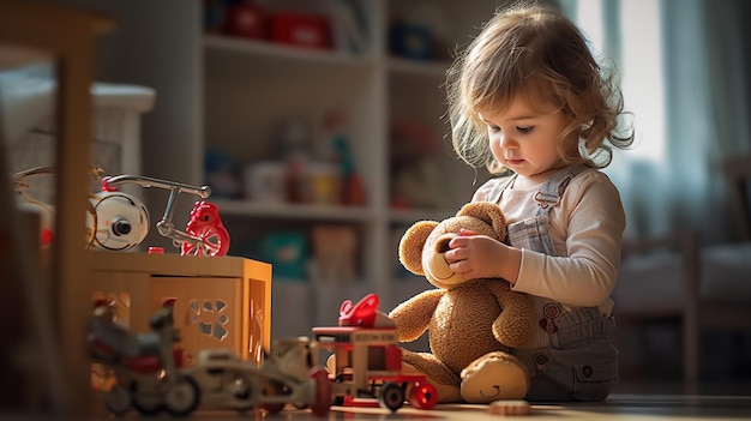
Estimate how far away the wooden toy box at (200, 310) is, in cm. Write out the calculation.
Edge pixels: (92, 298), (271, 306)
Real size ~ 19.2 cm
Apparent size = sqrt((271 - 92)**2 + (306 - 298)**2) = 179 px
Focal length ~ 1540 px
Depth = focal length * real size / apparent size = 1540 * 19.2 / 179 = 165.2 cm
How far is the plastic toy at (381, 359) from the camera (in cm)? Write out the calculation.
Edge pixels: (348, 299), (414, 407)
Real size ~ 12.8 cm
Apparent size = sqrt((414 - 348)**2 + (407 - 299)**2) = 127 px
Depth = focal length * real size / apparent size = 1540 * 12.8 / 127 = 155.2 cm
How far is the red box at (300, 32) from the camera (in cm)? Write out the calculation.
Edge pixels: (269, 27), (331, 33)
Real size ~ 12.6 cm
Apparent size = sqrt((331 - 269)**2 + (33 - 27)**2) = 62 px
Depth = focal length * real size / apparent size = 1540 * 12.6 / 62 = 313.0 cm
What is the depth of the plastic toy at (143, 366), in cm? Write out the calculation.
Edge pixels: (170, 308), (171, 414)
Real size ~ 9.8 cm
Apparent size = sqrt((171 - 170)**2 + (414 - 308)**2) = 106 px
Depth = focal length * real size / apparent size = 1540 * 9.8 / 106 = 142.4 cm
